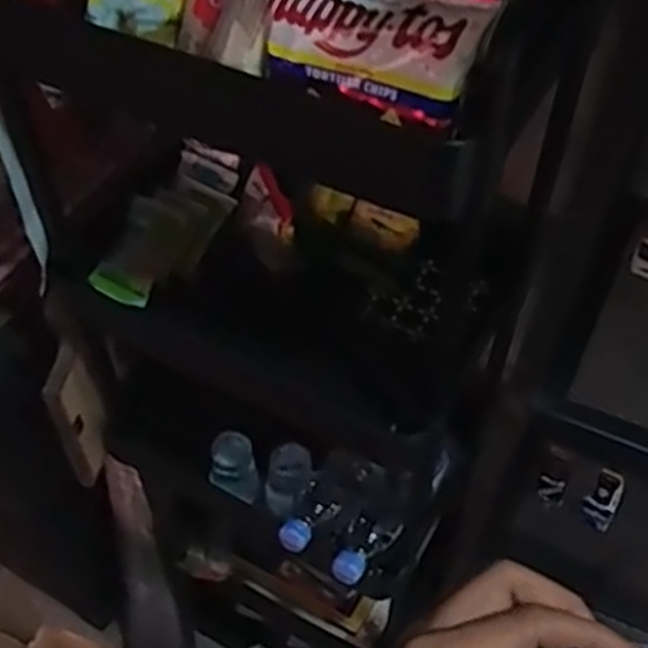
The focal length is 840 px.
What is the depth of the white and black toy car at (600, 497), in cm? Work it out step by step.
Edge pixels: (618, 473), (589, 524)
Actual span ~ 6.7 cm
Apparent span = sqrt((618 - 589)**2 + (524 - 473)**2) = 59 px
Depth = focal length * actual span / apparent span = 840 * 6.7 / 59 = 95.4 cm
